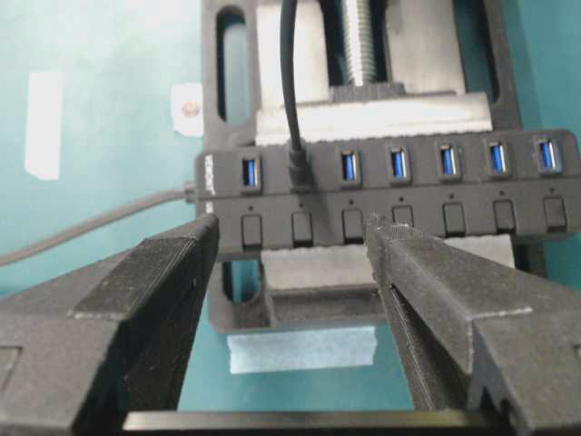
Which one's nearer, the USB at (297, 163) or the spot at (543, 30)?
The USB at (297, 163) is nearer the lens.
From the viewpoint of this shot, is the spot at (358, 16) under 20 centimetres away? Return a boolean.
False
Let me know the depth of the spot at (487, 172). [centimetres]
Estimated at 24.5 centimetres.
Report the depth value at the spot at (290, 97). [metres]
The spot at (290, 97) sits about 0.183 metres away.
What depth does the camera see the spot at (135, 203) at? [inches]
Close to 10.2 inches.
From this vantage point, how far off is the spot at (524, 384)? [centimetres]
I'd estimate 6.5 centimetres.
